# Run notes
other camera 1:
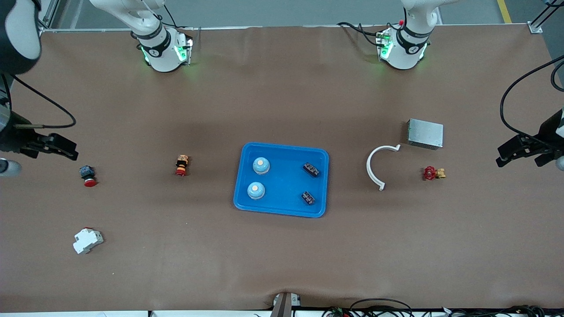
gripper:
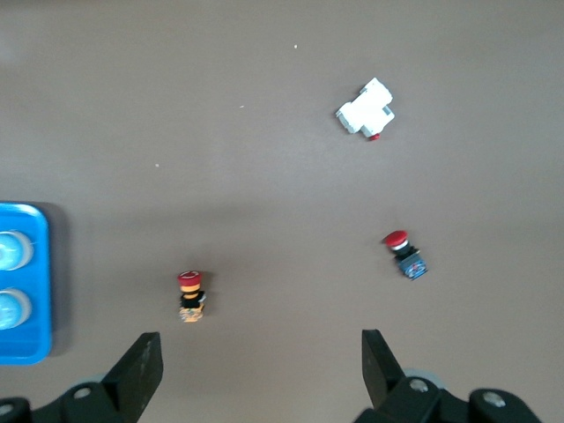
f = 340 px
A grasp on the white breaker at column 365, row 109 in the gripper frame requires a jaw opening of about three inches.
